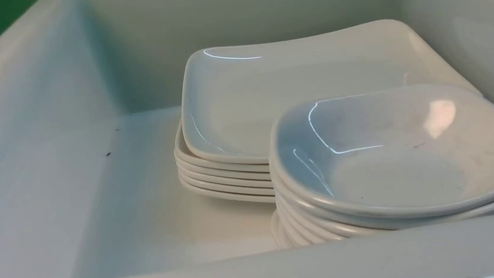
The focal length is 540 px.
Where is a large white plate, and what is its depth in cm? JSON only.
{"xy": [245, 81], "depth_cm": 51.7}
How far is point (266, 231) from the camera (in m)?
0.401
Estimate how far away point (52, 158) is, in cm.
41.1
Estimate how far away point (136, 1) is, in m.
0.556
